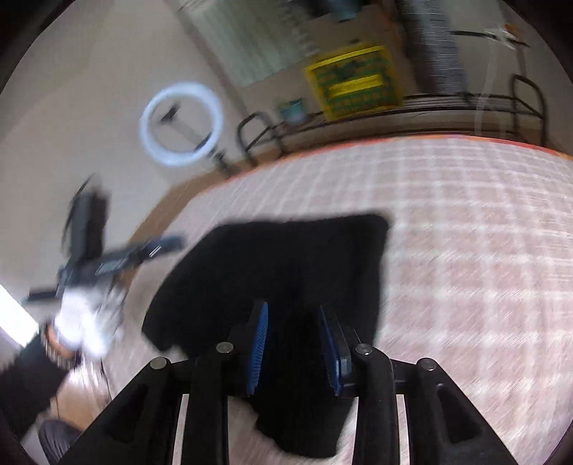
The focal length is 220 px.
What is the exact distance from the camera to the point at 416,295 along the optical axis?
165 millimetres

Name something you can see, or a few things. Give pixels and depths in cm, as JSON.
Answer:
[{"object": "bed", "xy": [466, 215], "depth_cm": 18.4}, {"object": "garment", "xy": [287, 258], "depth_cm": 25.3}]

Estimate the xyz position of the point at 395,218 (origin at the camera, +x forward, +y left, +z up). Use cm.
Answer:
(23.2, -12.5, 3.3)

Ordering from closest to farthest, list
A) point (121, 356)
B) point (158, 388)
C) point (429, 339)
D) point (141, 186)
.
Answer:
point (158, 388), point (429, 339), point (121, 356), point (141, 186)

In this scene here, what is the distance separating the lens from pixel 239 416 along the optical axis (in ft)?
0.55

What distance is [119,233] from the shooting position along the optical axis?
2036 millimetres

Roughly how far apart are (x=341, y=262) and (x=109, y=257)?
0.878ft

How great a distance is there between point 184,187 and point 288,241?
230.8cm

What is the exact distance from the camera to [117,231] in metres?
2.02

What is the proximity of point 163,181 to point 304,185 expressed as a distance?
107.30 inches

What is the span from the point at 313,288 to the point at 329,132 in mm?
1283

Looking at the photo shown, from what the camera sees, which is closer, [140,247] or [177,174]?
[140,247]

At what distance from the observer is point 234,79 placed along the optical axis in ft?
2.80

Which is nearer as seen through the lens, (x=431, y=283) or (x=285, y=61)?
(x=431, y=283)

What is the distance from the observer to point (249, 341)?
0.275ft

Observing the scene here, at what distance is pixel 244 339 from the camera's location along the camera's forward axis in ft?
0.28

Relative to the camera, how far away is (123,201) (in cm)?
203.6

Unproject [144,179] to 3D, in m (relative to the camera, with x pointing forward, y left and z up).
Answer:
(2.215, 1.769, 0.838)
